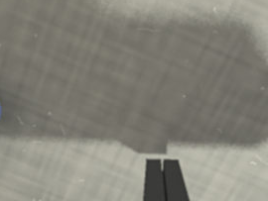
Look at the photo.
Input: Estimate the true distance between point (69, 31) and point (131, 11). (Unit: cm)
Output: 3.0
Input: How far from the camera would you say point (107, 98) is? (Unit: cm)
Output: 13.9
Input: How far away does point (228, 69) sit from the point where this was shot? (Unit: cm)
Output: 13.0
